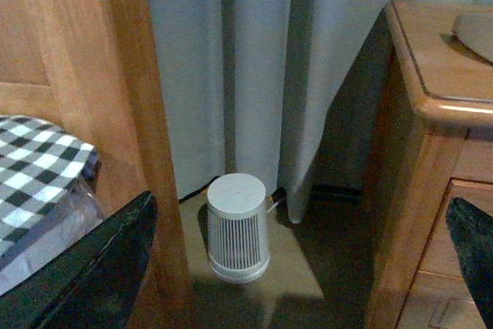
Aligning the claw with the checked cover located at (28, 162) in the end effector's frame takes 18.2 cm left and 8.1 cm down.
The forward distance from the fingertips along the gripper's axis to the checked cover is 13.9 cm.
